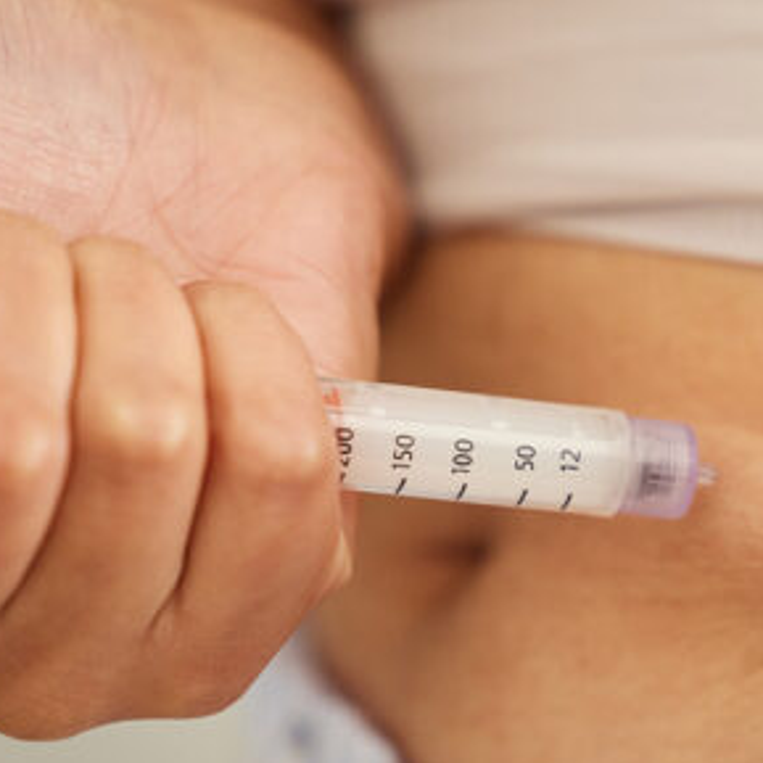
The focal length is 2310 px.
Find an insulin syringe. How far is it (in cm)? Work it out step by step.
Location: (510, 452)
Edges: (336, 429), (714, 476)
Size in pixels = sqrt((714 - 336)^2 + (476 - 429)^2) = 381 px
Real size: about 4.6 cm
Distance from the camera = focal length * real size / size in pixels = 2310 * 4.6 / 381 = 27.9 cm
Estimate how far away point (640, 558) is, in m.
0.29
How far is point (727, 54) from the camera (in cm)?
30.3
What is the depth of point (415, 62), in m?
0.34
